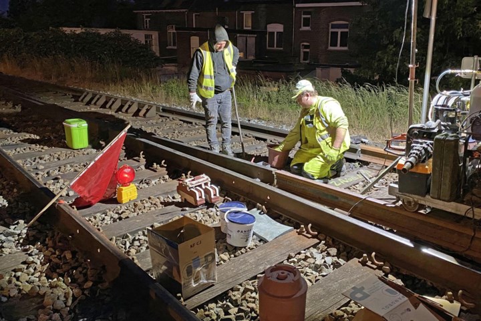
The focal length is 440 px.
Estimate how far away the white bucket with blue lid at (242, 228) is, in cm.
417.6
